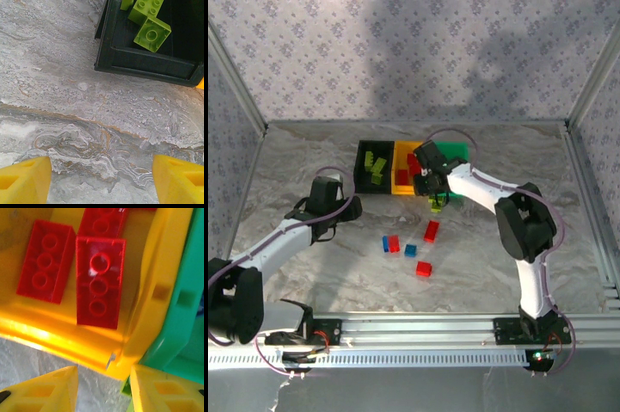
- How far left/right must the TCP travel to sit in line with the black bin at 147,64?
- 0.048 m right
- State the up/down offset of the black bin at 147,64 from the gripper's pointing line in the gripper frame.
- 0.033 m up
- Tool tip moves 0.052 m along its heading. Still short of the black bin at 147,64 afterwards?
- yes
